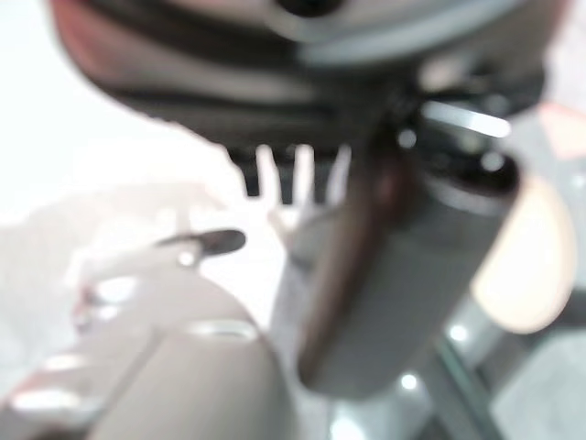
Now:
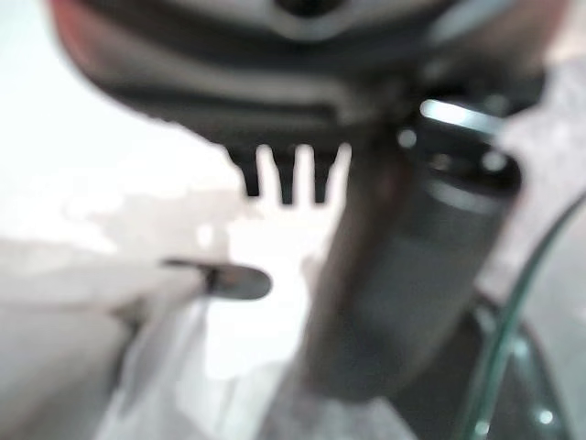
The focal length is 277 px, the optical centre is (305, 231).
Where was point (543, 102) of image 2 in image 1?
on the gripper
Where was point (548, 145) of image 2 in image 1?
hidden
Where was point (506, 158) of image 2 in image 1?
on the gripper
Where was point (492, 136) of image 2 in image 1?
on the gripper
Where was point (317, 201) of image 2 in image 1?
on the gripper
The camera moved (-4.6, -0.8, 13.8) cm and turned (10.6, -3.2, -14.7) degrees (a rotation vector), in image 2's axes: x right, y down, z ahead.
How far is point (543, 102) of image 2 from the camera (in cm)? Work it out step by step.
Same point in image 1: it moves with the camera, so can't triangulate
Estimated depth ≈ 6.0 cm
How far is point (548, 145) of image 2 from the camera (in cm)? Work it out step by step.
Same point in image 1: hidden, so can't triangulate
Estimated depth ≈ 61.6 cm
